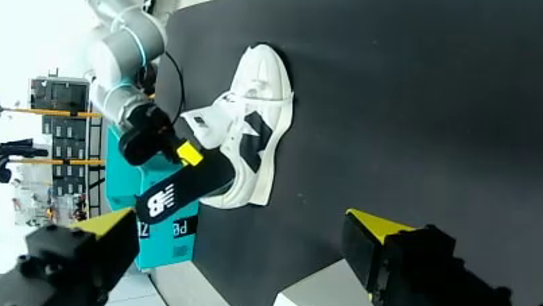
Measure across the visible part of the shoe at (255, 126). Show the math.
Real size ≈ 15.7 cm
Edges: (197, 139), (292, 118)
Apparent size = √((292 − 197)² + (139 − 118)²) = 97 px
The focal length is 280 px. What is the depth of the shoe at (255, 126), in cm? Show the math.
Depth = focal length × real size ÷ apparent size = 280 × 15.7 ÷ 97 = 45.3 cm
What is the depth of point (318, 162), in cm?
41.3
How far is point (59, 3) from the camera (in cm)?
255.9
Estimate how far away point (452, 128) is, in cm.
25.9
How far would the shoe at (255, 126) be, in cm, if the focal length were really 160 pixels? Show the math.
Depth = focal length × real size ÷ apparent size = 160 × 15.7 ÷ 97 = 25.9 cm
